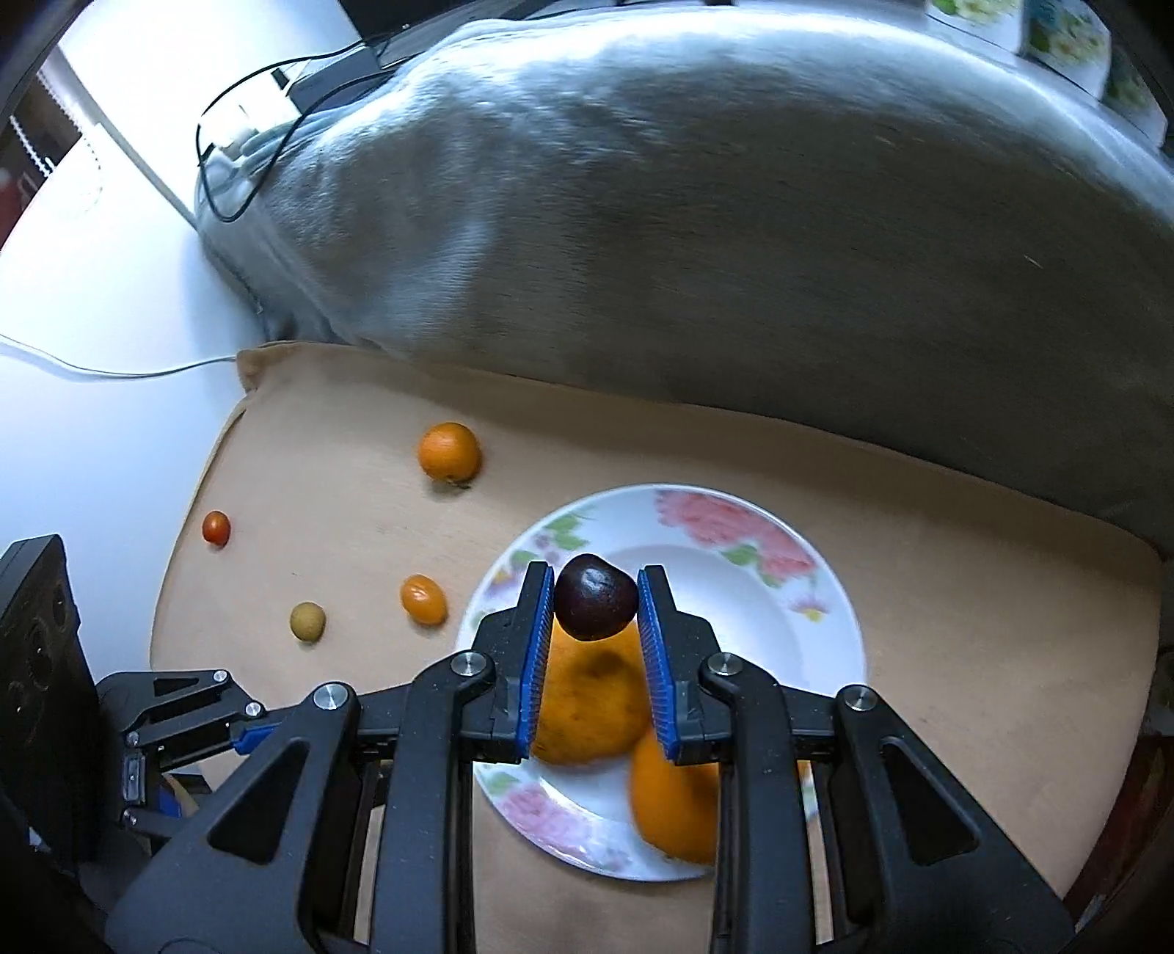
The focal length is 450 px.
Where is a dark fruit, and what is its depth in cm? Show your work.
Position in the image: (596, 597)
Edge pixels: (557, 579), (628, 622)
Apparent size = √((628 - 557)² + (622 - 579)²) = 83 px
Actual size ≈ 2.2 cm
Distance = focal length × actual size / apparent size = 450 × 2.2 / 83 = 11.9 cm
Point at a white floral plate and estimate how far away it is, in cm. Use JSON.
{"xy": [739, 568], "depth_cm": 18.4}
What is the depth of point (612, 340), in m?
0.185
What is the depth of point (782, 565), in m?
0.173
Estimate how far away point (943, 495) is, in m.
0.169
